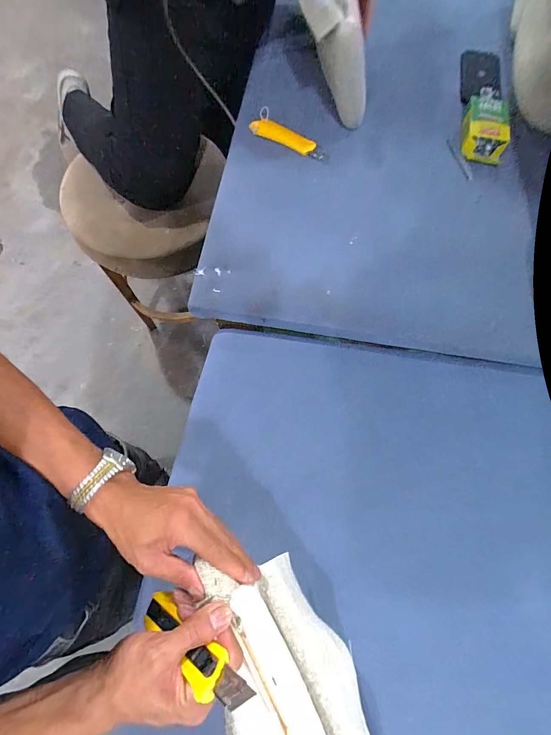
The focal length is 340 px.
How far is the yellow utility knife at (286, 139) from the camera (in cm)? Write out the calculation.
Edge pixels: (250, 123), (323, 154)
True size across the view ≈ 15.5 cm
Size in pixels = √((323 - 250)² + (154 - 123)²) = 79 px
Distance from the camera = focal length × true size / size in pixels = 340 × 15.5 / 79 = 66.7 cm
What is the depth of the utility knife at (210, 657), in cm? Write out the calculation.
Edge pixels: (154, 593), (235, 710)
True size across the view ≈ 12.2 cm
Size in pixels = √((235 - 154)² + (710 - 593)²) = 142 px
Distance from the camera = focal length × true size / size in pixels = 340 × 12.2 / 142 = 29.2 cm
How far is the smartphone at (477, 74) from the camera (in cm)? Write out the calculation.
Edge pixels: (465, 50), (465, 105)
True size across the view ≈ 11.2 cm
Size in pixels = 105 - 50 = 55 px
Distance from the camera = focal length × true size / size in pixels = 340 × 11.2 / 55 = 69.2 cm
